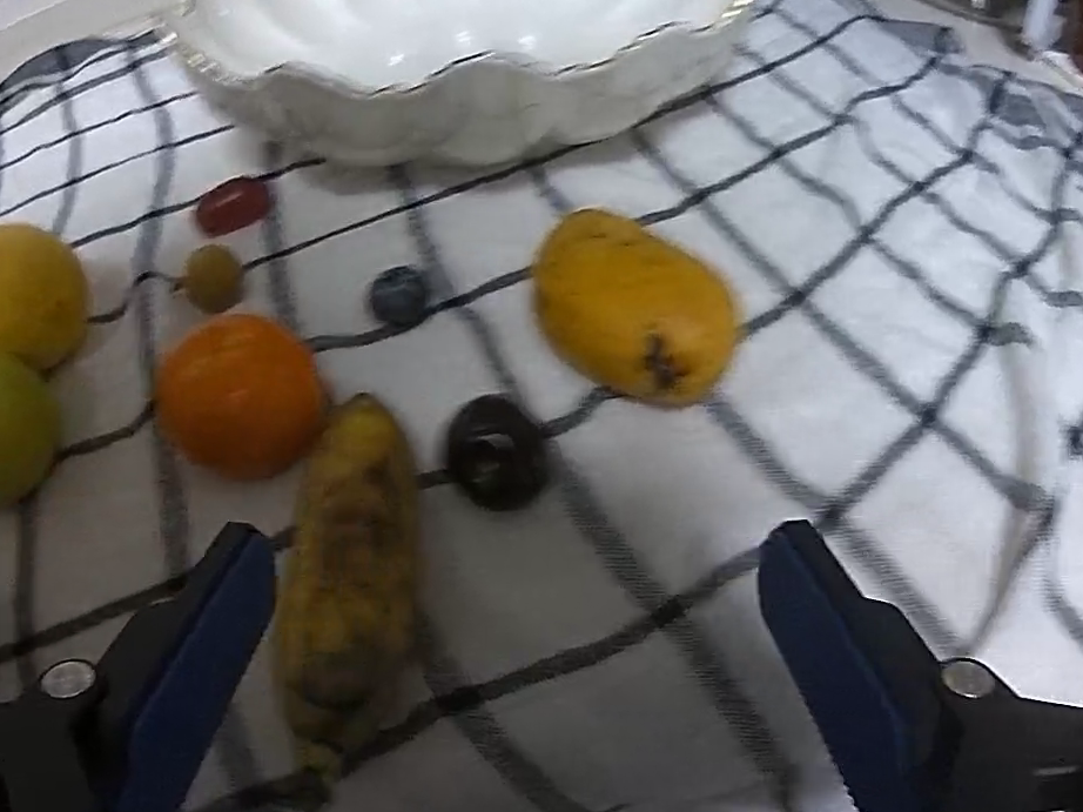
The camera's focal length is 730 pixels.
Is the right half of the image free of the part of the cloth near x=859, y=276?
no
Would swinging the camera left bring the banana near x=354, y=558 closer to the middle of the image?
yes
Which way should the camera pan to push the cloth near x=859, y=276 further from the centre of the view, right or left?
left
If the camera pans right, will the banana near x=354, y=558 drift toward the middle of the frame?
no
